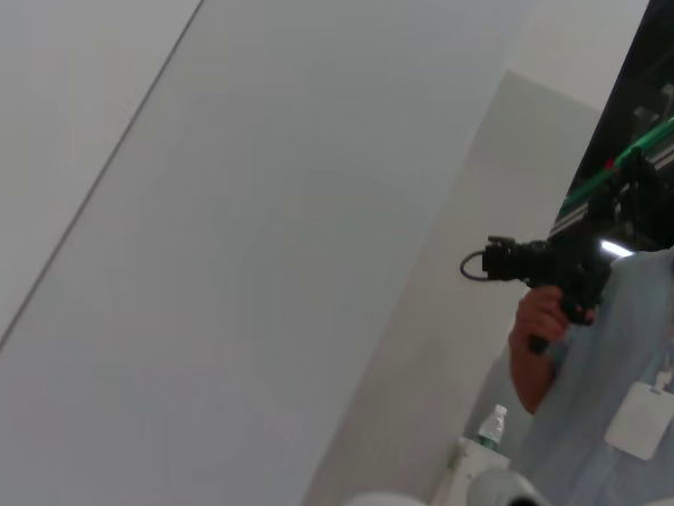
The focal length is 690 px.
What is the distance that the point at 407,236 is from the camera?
76.3 centimetres

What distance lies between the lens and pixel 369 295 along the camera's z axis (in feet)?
2.455

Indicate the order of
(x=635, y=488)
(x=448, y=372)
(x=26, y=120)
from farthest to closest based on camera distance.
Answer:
(x=448, y=372)
(x=635, y=488)
(x=26, y=120)

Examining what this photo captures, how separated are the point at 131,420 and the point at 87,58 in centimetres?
35.0

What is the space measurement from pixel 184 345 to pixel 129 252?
10.9cm

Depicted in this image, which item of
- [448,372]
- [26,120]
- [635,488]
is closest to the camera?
[26,120]

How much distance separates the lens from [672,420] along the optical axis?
33.76 inches

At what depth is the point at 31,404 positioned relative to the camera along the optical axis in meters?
0.669

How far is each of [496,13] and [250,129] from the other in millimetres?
319

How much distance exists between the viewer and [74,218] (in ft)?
2.204

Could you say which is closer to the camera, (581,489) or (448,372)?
(581,489)

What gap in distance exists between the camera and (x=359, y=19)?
732 millimetres

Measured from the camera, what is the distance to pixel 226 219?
2.361ft

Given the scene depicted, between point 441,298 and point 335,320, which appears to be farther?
point 441,298

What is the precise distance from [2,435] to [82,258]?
18.2cm

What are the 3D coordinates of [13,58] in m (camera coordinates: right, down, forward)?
(-0.242, -0.145, 0.518)

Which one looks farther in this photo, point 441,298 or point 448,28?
point 441,298

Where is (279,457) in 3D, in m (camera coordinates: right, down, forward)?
(-0.060, 0.213, 0.720)

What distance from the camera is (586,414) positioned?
954mm

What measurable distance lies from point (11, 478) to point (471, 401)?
3.428ft

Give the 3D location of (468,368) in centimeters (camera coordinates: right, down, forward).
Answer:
(28.8, 25.4, 152.7)

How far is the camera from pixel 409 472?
56.55 inches

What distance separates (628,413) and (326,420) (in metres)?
0.417
